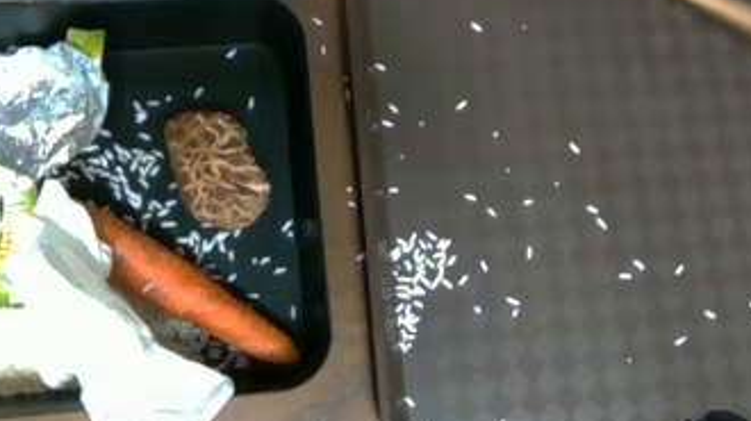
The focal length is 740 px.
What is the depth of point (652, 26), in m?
0.41
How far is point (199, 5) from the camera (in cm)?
35.6
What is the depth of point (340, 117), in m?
0.39
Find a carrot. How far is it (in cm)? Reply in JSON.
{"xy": [153, 274], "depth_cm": 33.8}
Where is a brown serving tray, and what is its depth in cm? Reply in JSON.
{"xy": [567, 108], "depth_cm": 39.7}
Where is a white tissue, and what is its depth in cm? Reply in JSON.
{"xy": [153, 394], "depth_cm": 29.2}
